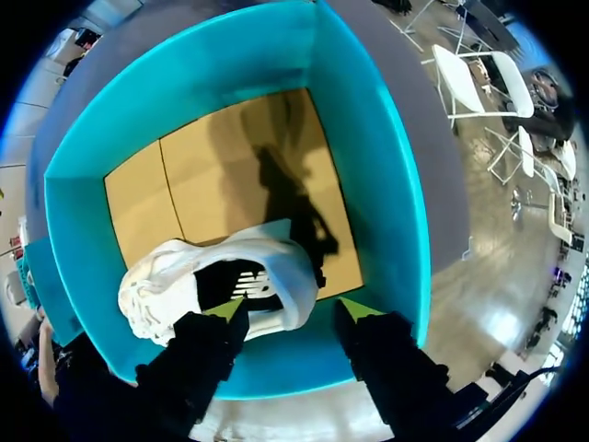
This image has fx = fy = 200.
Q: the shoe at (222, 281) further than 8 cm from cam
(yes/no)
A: Yes
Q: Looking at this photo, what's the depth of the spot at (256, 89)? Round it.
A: 19 cm
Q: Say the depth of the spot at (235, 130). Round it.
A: 21 cm
